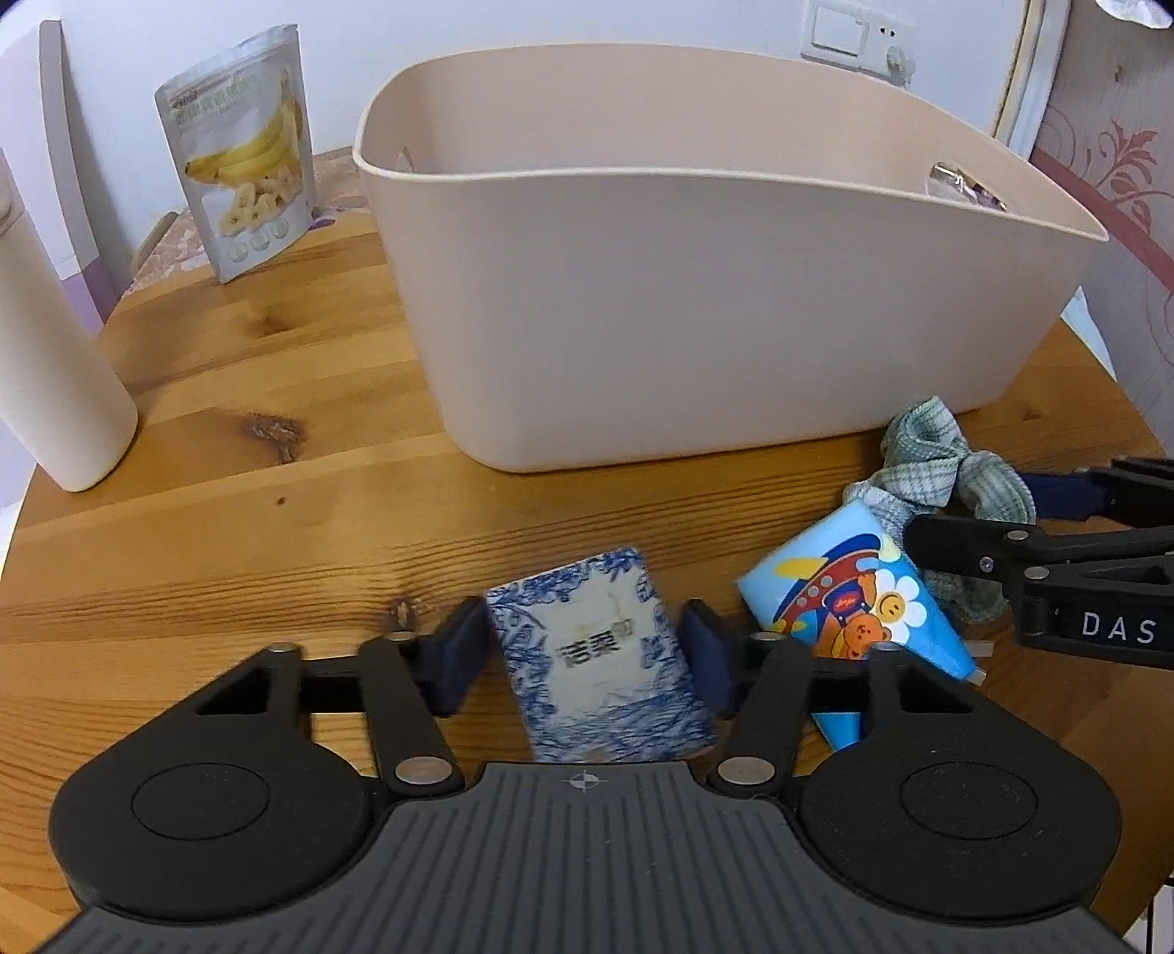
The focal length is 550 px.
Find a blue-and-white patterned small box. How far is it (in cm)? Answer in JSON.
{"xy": [596, 667], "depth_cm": 13.1}
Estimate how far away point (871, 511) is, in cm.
15.2
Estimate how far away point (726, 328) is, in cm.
13.9
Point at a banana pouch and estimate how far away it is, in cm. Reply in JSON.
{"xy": [234, 114], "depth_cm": 22.4}
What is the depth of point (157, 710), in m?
0.14
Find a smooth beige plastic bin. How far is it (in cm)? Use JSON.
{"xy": [642, 249], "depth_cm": 11.3}
